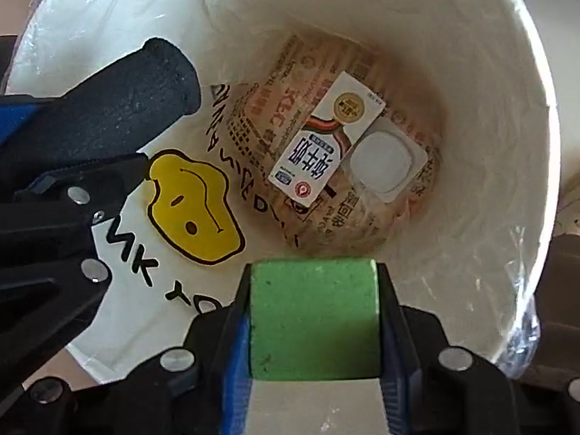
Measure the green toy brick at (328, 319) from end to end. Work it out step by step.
Actual size ≈ 3.0 cm
Edge pixels: (250, 321), (379, 318)
Size in the image = √((379 - 250)² + (321 - 318)²) = 129 px
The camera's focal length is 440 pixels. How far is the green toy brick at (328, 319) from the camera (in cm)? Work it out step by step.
Depth = focal length × actual size / size in the image = 440 × 3.0 / 129 = 10.2 cm
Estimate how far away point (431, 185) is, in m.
0.382
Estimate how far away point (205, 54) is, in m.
0.289
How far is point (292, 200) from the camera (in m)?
0.416
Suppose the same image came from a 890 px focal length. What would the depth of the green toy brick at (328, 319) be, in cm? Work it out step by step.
Depth = focal length × actual size / size in the image = 890 × 3.0 / 129 = 20.7 cm
